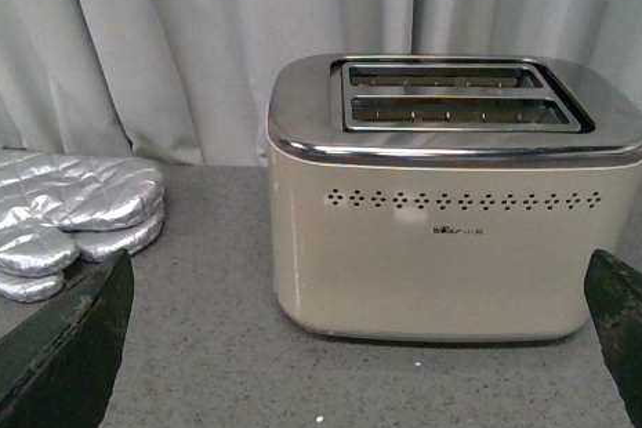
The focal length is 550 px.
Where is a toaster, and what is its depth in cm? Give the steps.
Location: (448, 192)
Edges: (269, 198), (633, 198)
Size in the image = 633 - 269 = 364 px
Actual size ≈ 23.2 cm
Distance from the camera = focal length * actual size / size in the image = 550 * 23.2 / 364 = 35.1 cm
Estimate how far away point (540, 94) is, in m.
0.383
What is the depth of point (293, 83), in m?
0.399
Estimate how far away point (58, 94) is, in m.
0.589
